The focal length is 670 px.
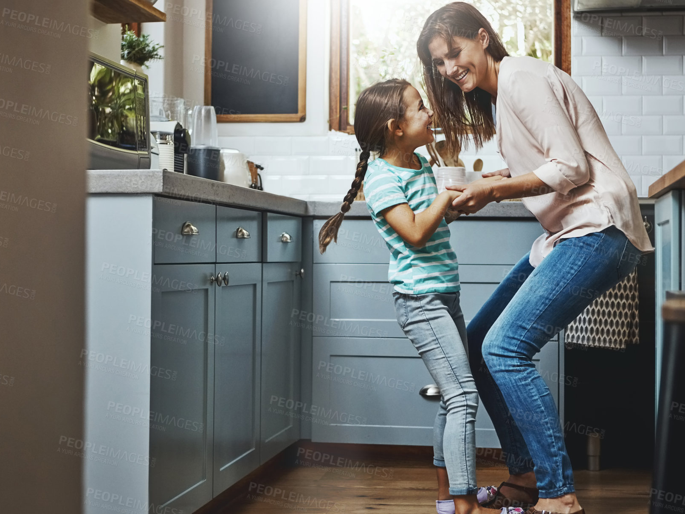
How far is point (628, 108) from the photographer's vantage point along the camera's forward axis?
2822 mm

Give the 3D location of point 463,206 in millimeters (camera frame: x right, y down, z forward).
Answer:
(259, -108, 1429)

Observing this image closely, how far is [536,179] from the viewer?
138 cm

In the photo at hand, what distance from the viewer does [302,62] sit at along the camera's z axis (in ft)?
9.84

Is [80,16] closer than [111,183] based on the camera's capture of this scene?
Yes

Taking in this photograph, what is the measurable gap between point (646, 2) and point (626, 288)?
4.13 ft

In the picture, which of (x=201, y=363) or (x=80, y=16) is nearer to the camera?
(x=80, y=16)

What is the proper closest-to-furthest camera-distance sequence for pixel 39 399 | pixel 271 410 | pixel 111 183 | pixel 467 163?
pixel 39 399
pixel 111 183
pixel 271 410
pixel 467 163

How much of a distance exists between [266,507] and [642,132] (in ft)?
7.04

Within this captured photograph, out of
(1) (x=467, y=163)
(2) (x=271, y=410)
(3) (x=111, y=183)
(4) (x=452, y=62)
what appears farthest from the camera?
(1) (x=467, y=163)

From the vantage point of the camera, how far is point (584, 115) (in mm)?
1456

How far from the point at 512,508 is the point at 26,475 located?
1.51 m

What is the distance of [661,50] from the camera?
279cm

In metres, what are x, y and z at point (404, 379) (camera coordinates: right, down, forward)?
(0.21, 0.42, 2.29)

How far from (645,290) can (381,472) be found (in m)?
1.09

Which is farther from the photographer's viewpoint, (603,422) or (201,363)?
(603,422)

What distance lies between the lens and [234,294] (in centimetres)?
177

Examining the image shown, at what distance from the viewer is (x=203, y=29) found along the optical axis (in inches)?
120

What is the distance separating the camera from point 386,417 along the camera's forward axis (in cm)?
229

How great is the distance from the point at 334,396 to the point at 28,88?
6.84 ft

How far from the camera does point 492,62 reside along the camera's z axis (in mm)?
1588

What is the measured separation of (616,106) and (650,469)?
57.9 inches

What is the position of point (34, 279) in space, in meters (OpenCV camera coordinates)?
(-0.14, 0.01, 0.30)
